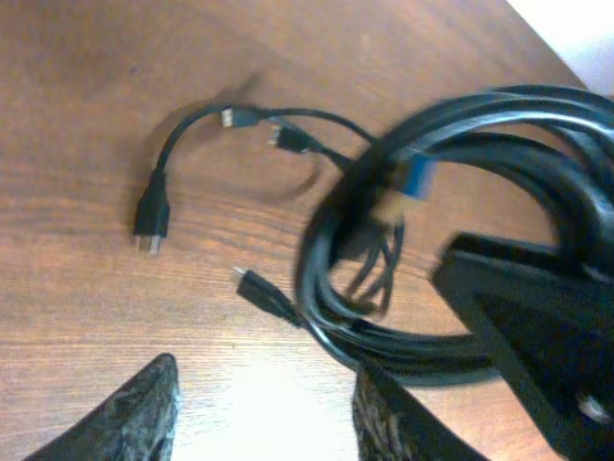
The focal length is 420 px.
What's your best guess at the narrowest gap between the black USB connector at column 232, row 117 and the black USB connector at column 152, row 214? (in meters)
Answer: 0.06
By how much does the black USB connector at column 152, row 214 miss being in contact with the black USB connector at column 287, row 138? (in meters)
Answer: 0.10
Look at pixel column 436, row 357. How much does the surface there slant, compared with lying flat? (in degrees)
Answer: 37
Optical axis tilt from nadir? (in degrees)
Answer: 42
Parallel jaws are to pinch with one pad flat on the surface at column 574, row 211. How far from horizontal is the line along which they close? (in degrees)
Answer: 12
